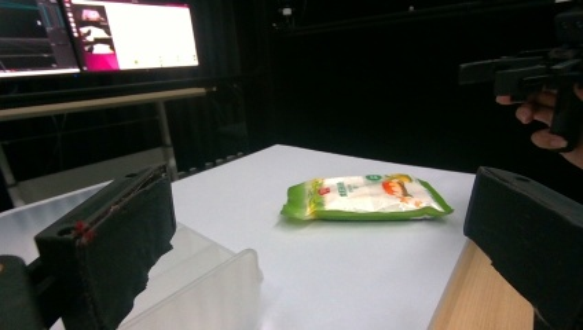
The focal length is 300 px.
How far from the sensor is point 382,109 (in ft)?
3.65

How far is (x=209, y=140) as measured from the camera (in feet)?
8.64

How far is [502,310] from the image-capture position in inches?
11.14

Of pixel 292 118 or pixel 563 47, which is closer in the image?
pixel 563 47

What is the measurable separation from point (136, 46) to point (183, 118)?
34.13 inches

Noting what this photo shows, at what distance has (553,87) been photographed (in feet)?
0.92

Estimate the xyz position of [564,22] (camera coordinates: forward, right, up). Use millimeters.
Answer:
(324, 297, 155)

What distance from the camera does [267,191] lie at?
53.0 cm

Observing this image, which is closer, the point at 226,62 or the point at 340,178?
the point at 340,178

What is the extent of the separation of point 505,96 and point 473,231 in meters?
0.31

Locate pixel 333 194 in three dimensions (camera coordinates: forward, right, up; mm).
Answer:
(437, 61, -43)

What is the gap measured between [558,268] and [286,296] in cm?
25.1

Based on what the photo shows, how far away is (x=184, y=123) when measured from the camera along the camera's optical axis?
242.3 centimetres

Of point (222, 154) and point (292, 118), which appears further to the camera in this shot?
point (222, 154)

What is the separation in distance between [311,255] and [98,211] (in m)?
0.31

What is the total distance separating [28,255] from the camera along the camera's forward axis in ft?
0.94

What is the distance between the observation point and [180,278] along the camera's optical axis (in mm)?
254

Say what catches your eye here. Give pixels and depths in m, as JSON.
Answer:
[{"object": "desk", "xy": [96, 103], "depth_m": 1.110}]
